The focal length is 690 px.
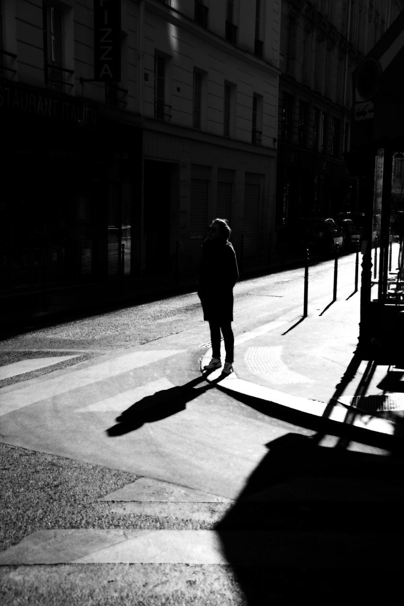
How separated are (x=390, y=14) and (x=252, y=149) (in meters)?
33.6

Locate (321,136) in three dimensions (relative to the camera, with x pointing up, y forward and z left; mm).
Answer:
(9407, 38812, -6751)

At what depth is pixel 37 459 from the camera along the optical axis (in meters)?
5.07

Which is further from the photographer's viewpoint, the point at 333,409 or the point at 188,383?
the point at 188,383

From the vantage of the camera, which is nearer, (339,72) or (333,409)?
(333,409)

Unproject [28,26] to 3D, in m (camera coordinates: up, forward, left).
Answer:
(5.98, 14.88, 3.75)

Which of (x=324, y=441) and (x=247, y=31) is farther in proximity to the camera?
(x=247, y=31)

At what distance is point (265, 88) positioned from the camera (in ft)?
94.2

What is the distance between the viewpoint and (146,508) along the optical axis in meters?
4.28

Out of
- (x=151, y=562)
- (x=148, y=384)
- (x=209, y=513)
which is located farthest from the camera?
(x=148, y=384)

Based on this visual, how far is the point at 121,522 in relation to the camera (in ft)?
13.3

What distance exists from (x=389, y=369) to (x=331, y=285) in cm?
940

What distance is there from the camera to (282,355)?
8.63 metres

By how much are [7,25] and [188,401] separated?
11.0 metres

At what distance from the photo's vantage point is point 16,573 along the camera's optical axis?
346cm

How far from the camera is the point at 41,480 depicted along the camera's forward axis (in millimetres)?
4664

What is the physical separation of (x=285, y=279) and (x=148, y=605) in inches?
647

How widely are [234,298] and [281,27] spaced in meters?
21.3

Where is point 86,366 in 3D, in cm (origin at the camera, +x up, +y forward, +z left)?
(-77, 829, 139)

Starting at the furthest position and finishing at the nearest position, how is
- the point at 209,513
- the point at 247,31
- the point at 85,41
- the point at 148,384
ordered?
the point at 247,31 > the point at 85,41 > the point at 148,384 > the point at 209,513

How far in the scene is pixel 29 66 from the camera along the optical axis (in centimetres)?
1488

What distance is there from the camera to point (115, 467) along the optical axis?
497 centimetres

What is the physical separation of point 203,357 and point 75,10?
11254mm
